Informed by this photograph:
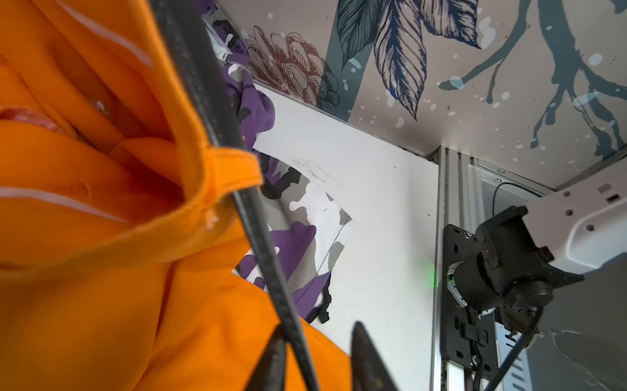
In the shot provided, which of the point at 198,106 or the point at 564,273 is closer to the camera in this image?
the point at 198,106

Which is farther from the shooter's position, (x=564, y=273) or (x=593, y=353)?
(x=593, y=353)

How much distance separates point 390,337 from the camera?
0.316 m

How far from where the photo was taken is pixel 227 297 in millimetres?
289

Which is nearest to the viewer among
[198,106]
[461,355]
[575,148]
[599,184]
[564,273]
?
[198,106]

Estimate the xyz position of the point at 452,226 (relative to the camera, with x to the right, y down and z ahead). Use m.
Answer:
(0.238, 0.049, 0.427)

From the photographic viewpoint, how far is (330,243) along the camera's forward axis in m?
0.353

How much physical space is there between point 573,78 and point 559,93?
2.7cm

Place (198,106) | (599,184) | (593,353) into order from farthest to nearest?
(593,353) > (599,184) > (198,106)

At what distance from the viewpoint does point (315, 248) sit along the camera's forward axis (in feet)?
1.082

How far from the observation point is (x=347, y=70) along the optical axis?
0.523m

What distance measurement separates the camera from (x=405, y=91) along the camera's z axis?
0.510 meters

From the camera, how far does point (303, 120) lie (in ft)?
1.690

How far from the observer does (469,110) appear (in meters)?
0.491

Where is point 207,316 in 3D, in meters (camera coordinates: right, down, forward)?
(-0.115, 0.123, 0.278)

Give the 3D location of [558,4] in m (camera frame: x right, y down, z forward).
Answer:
(0.343, -0.251, 0.341)

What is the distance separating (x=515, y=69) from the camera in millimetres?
414

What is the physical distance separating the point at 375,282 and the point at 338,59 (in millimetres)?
412

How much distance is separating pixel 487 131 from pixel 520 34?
0.575 ft

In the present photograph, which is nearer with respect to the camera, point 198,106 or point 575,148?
point 198,106

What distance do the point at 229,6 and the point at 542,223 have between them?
62.6 centimetres

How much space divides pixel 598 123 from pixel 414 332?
0.483m

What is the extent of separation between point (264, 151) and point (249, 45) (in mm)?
284
